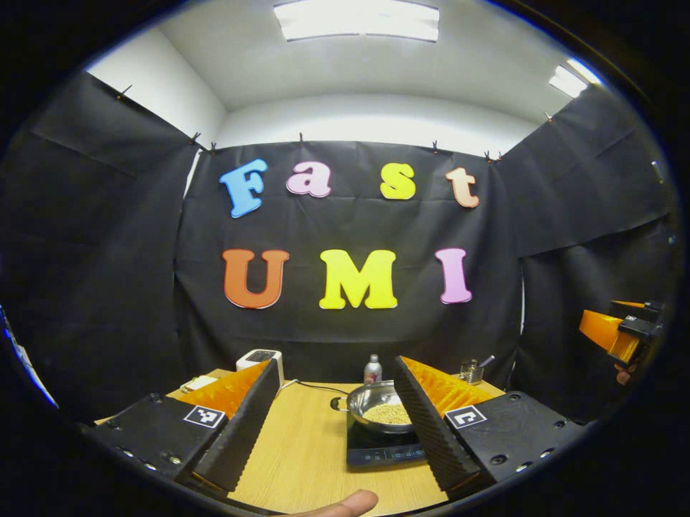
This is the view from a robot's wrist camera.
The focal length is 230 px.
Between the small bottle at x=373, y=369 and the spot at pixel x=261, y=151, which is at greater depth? spot at pixel x=261, y=151
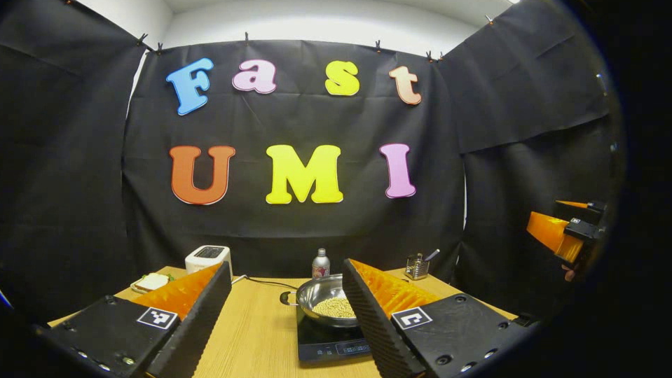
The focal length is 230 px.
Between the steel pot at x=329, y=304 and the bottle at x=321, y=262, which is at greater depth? bottle
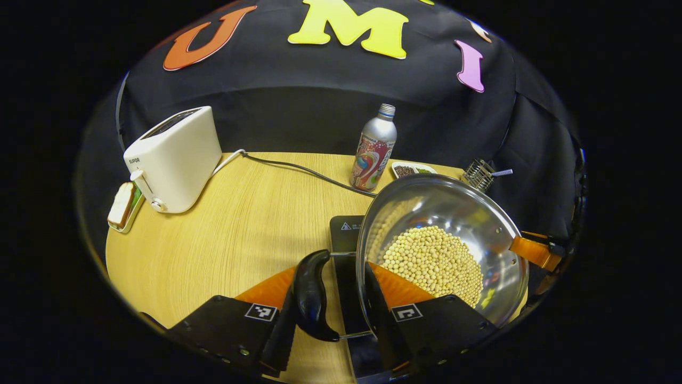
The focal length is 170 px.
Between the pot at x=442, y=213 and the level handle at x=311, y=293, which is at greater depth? pot
